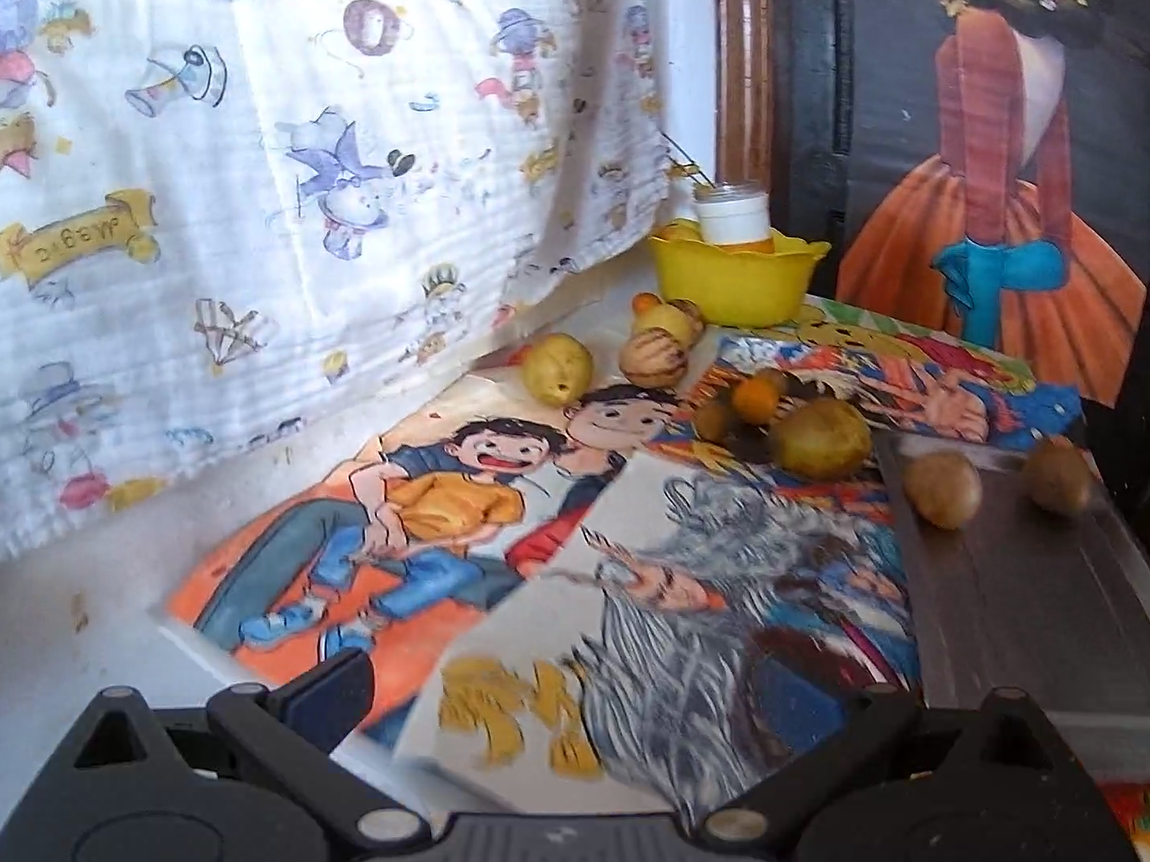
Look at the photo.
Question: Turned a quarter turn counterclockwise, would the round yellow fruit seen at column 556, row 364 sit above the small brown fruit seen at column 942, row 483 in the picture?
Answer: no

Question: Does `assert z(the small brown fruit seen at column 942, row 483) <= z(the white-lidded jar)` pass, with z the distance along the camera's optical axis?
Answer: yes

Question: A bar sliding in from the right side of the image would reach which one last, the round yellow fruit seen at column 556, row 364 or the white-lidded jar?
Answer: the round yellow fruit

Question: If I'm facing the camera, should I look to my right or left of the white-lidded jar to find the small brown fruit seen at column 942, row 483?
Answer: left

